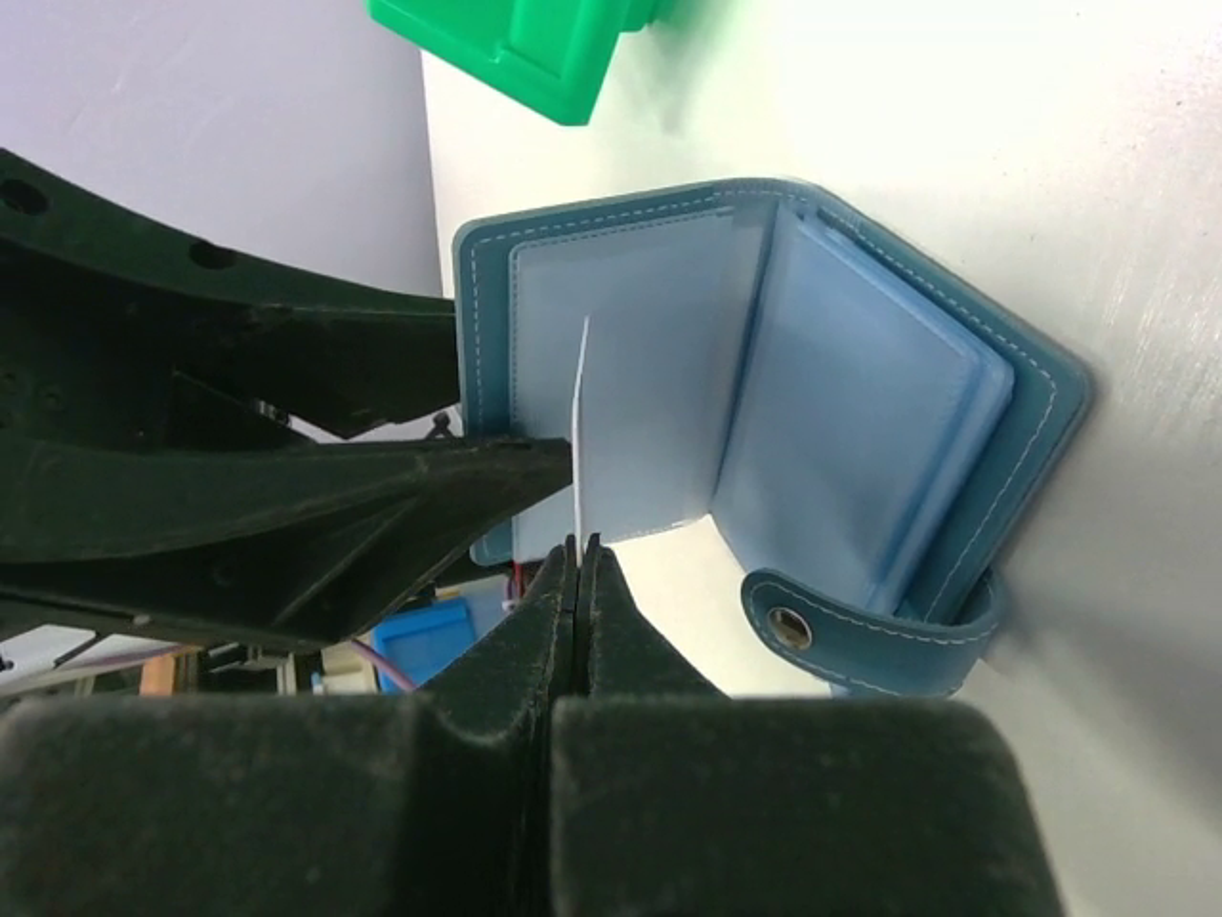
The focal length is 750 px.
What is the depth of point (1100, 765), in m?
0.123
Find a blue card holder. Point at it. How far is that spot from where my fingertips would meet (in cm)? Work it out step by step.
Where the fingertips would meet: at (585, 562), depth ~ 14.9 cm
Blue card holder: at (795, 383), depth ~ 16.8 cm
Forward = object depth - fingertip depth = 16.8 - 14.9 = 1.9 cm
Right of the fingertips ~ 4.6 cm
Down from the fingertips ~ -3.7 cm
Total distance = sqrt(forward**2 + right**2 + down**2) = sqrt(1.9**2 + 4.6**2 + (-3.7)**2) = 6.2 cm
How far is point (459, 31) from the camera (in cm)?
20.2
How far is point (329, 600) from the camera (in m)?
0.181
